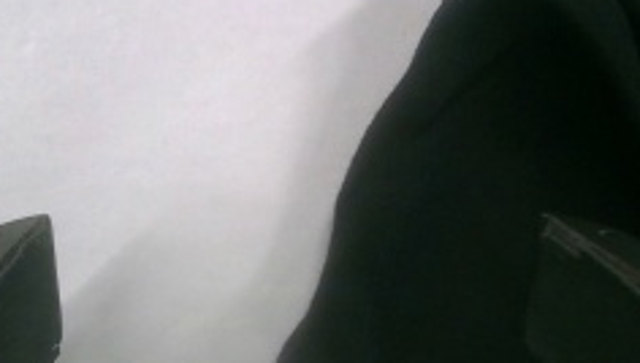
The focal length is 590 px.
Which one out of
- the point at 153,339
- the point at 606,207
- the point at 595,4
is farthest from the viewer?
the point at 606,207

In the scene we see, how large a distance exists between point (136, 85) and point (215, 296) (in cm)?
5.3

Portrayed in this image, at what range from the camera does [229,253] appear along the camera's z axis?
4.92 inches

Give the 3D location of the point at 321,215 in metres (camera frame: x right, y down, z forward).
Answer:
(0.000, 0.008, 0.134)

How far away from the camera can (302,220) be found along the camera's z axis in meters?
0.132

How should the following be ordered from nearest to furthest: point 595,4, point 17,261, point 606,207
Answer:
point 17,261 < point 595,4 < point 606,207

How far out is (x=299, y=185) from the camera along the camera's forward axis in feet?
0.444

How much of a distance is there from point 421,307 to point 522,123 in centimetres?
5.5

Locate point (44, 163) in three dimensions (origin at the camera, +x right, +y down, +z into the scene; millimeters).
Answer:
(-60, -4, 122)

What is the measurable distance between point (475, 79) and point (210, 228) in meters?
0.074

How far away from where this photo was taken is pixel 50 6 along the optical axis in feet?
0.453

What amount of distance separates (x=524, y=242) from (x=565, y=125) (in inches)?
1.26

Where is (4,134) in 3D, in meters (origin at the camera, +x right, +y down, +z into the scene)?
(-0.070, -0.011, 0.123)

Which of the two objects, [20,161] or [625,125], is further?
[625,125]

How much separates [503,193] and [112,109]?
97 millimetres

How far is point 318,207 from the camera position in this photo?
0.441 ft

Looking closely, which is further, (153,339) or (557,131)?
(557,131)

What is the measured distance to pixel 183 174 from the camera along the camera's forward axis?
0.424 feet

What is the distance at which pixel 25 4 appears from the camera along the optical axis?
137mm

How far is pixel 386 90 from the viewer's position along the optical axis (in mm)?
145

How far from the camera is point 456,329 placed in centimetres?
13.6

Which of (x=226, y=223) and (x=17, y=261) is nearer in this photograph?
(x=17, y=261)

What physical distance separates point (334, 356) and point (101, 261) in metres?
0.051
